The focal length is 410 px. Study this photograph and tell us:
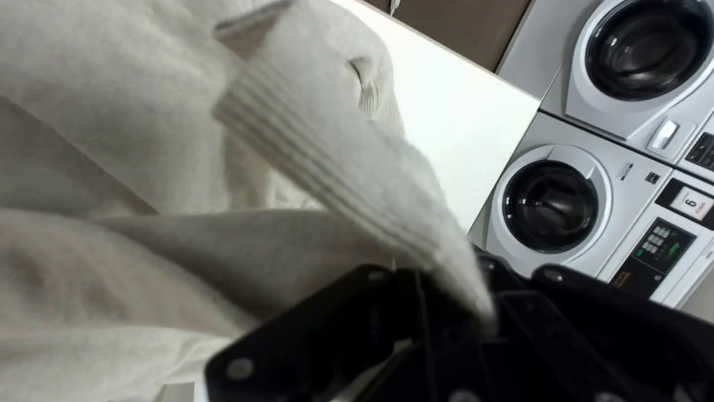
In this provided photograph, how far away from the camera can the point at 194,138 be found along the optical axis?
0.861ft

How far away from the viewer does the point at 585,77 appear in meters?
1.680

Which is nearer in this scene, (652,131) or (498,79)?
(498,79)

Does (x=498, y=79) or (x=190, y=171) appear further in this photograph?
(x=498, y=79)

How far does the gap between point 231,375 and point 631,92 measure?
192.9cm

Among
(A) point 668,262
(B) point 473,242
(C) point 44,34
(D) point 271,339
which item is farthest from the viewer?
(B) point 473,242

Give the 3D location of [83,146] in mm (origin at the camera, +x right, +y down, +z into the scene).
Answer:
(-152, -31, 226)

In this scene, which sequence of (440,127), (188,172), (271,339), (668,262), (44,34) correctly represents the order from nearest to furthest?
(271,339) → (44,34) → (188,172) → (440,127) → (668,262)

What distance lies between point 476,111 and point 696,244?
56.60 inches

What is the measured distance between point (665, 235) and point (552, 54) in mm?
868

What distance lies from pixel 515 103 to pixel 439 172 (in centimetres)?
13.8

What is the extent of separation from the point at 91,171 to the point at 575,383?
26.2cm

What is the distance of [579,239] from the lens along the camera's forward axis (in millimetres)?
1750

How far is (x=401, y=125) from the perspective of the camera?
1.261 feet

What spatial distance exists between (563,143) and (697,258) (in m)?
0.632

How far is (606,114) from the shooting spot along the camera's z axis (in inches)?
64.23

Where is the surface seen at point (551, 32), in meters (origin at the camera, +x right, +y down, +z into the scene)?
(0.845, -0.749, 1.801)

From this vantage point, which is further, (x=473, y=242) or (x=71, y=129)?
(x=473, y=242)

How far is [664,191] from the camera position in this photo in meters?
1.506

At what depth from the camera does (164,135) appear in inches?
9.85

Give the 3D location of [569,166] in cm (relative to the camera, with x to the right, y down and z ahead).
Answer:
(88.7, -15.4, 173.5)

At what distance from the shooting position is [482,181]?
0.585 metres

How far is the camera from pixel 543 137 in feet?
5.944
